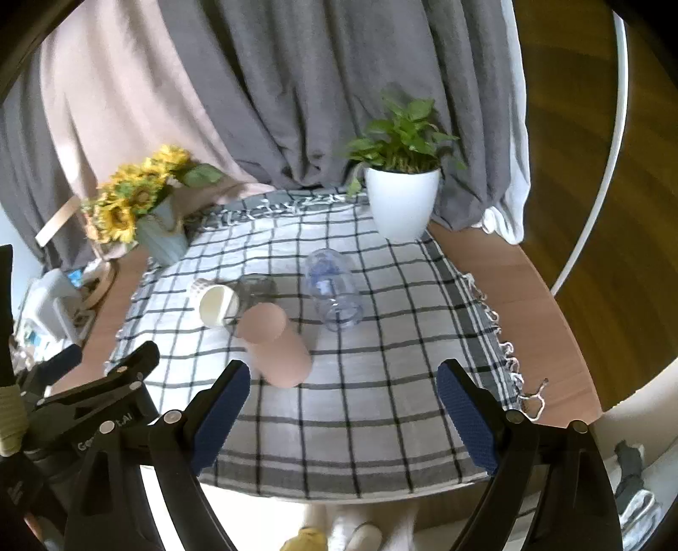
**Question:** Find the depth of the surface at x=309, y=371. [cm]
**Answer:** Somewhere near 33.5 centimetres.

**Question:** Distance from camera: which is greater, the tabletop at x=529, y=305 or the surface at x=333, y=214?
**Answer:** Farther: the surface at x=333, y=214

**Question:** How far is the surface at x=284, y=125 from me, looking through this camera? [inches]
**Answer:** 18.0 inches or so.

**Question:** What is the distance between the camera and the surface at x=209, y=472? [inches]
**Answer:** Depth: 9.4 inches.

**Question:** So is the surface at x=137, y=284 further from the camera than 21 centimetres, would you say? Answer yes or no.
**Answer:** Yes

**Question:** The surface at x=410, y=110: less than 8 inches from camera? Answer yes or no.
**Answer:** No

